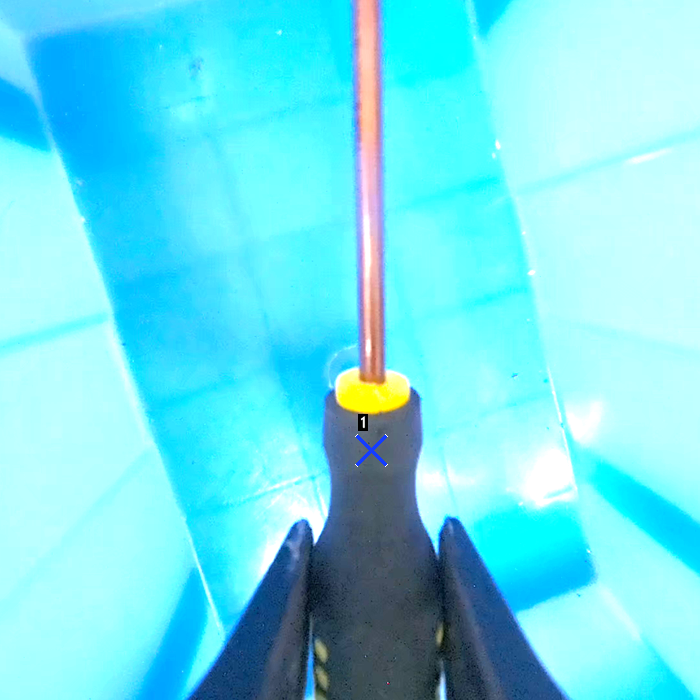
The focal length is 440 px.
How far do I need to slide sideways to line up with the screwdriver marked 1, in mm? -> 1 left
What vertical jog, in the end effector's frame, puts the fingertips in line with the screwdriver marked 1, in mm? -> 33 up
